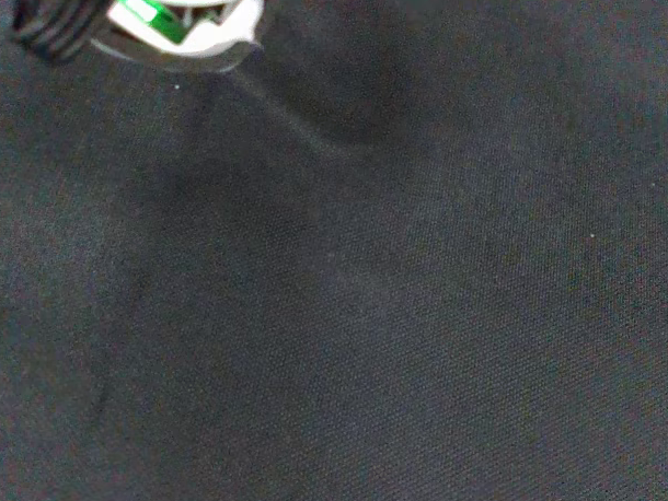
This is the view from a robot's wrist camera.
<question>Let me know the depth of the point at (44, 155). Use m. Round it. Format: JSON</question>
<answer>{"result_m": 0.14}</answer>
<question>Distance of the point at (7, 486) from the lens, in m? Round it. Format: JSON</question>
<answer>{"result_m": 0.11}</answer>
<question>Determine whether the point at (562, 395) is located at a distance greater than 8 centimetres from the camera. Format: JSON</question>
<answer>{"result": true}</answer>
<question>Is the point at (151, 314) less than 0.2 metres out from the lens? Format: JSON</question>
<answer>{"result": true}</answer>
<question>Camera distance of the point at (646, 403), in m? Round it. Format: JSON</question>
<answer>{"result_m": 0.14}</answer>
